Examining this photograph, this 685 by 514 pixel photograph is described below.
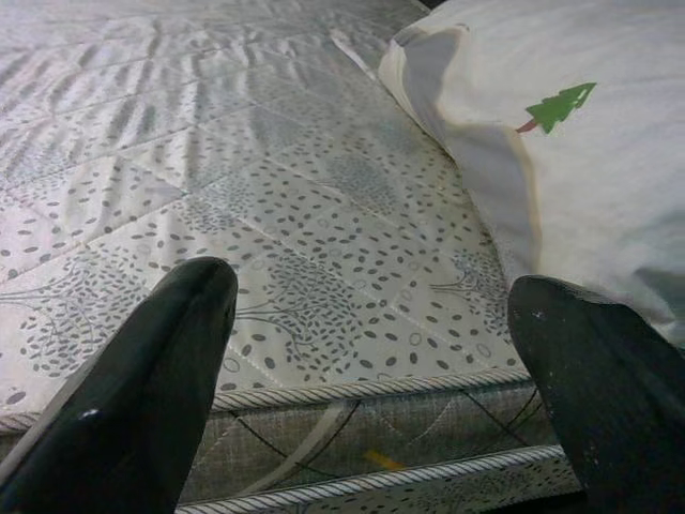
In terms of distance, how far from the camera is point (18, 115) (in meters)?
0.445

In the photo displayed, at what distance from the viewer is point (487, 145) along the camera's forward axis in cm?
37.6

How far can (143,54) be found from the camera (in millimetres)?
625

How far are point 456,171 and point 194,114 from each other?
0.312 m

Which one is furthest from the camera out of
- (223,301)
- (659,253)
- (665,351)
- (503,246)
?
(503,246)

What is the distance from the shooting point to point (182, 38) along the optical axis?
701 mm

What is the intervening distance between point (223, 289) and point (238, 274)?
0.233 metres

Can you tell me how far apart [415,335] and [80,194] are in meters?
0.297

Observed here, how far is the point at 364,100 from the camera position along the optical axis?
2.043 ft

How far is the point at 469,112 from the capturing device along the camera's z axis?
40.8 centimetres

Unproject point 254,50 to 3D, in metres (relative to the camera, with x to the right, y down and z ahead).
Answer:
(-0.149, -0.333, 0.704)

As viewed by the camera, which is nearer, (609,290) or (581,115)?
(609,290)

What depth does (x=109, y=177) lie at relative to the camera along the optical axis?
386mm

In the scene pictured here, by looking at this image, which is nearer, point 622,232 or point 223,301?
point 223,301

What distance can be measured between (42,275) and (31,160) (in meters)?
0.160

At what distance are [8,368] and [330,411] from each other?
0.595 feet

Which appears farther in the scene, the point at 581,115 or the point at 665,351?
the point at 581,115

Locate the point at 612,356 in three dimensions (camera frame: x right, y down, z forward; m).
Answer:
(0.041, 0.015, 0.066)

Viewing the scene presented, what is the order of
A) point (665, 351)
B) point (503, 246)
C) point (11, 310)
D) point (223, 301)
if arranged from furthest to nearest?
point (503, 246) → point (11, 310) → point (223, 301) → point (665, 351)

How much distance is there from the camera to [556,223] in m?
0.293

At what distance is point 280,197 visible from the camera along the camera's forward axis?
39.9 centimetres

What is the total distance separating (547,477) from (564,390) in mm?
353

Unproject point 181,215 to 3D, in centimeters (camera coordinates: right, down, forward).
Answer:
(-13.6, -3.3, 36.0)
